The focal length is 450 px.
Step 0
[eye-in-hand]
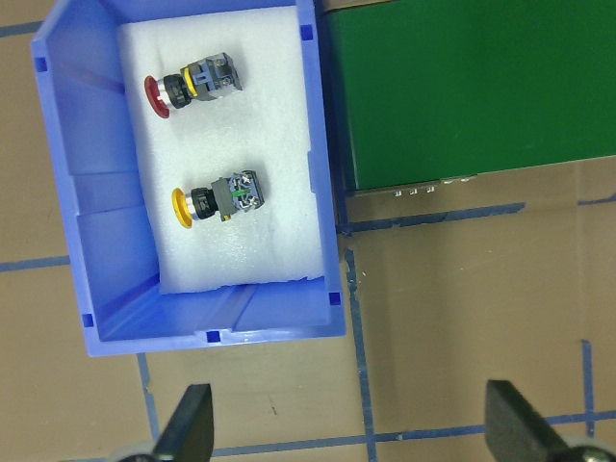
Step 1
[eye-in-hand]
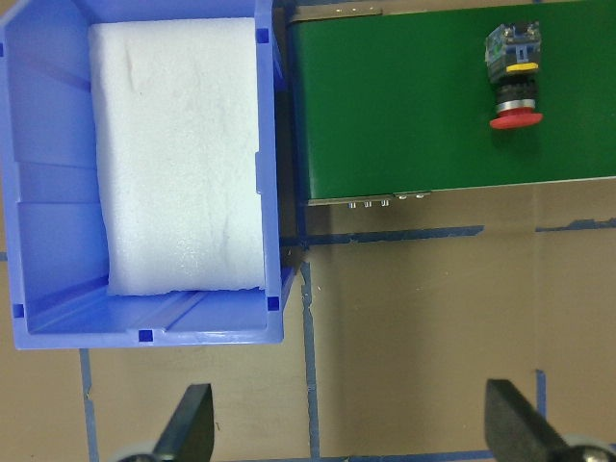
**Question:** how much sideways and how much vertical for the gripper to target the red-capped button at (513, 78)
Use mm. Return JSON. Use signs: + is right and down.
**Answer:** {"right_mm": 151, "down_mm": -160}

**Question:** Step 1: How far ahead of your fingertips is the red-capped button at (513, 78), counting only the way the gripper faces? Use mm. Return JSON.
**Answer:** {"estimate_mm": 214}

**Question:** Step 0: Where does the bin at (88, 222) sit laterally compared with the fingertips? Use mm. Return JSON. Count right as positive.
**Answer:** {"right_mm": -187}

